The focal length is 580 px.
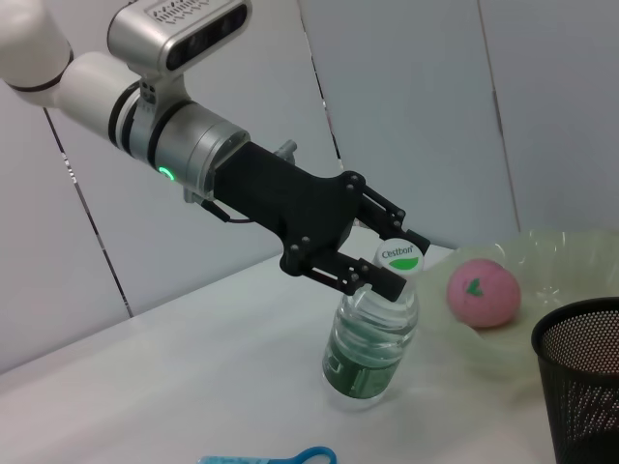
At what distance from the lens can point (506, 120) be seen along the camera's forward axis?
0.608 metres

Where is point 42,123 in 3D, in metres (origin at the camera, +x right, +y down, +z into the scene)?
(-0.358, -0.144, 0.773)

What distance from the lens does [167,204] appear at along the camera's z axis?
34.02 inches

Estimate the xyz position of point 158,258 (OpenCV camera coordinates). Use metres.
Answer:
(-0.235, 0.038, 0.873)

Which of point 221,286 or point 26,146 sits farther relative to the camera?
point 221,286

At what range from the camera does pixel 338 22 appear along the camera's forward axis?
0.817 metres

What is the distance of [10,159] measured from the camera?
76.4cm

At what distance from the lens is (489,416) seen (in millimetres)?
447

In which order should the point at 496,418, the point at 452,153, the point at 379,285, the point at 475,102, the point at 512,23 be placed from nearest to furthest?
the point at 379,285
the point at 496,418
the point at 512,23
the point at 475,102
the point at 452,153

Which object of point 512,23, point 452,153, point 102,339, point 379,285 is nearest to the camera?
point 379,285

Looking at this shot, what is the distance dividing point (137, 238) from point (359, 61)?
404mm

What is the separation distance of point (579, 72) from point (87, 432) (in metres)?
0.572

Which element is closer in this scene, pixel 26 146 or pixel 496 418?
pixel 496 418

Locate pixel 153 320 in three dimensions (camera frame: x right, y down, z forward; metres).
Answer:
(-0.231, 0.124, 0.835)

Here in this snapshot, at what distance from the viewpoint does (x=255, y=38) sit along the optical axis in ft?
2.872

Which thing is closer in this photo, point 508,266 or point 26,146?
point 508,266

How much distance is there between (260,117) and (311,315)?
1.145 ft

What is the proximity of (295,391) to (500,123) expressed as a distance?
0.345m

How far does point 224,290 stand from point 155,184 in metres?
0.186

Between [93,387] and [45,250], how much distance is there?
0.737 feet

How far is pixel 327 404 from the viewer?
0.519 meters

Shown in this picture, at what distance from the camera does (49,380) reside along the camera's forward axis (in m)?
0.737

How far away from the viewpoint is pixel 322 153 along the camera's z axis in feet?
3.140
